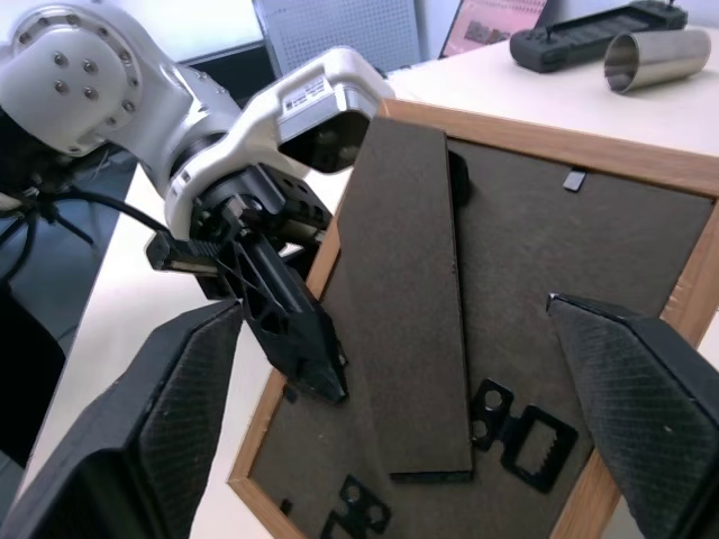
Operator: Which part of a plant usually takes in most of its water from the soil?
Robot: The roots
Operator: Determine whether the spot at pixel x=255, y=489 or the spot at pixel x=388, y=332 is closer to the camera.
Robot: spot at pixel x=388, y=332
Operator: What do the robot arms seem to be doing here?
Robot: They seem to be handling the back of a picture frame, near its stand.
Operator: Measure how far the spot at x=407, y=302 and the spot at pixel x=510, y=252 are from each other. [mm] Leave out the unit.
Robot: 32
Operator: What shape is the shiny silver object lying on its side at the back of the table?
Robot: It is a hollow cylinder.
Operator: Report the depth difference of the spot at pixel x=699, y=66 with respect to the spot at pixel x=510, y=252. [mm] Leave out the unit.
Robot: 331
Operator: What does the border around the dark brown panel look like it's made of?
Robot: Light brown wood or wood-look material
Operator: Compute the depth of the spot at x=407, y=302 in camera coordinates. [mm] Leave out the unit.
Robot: 129
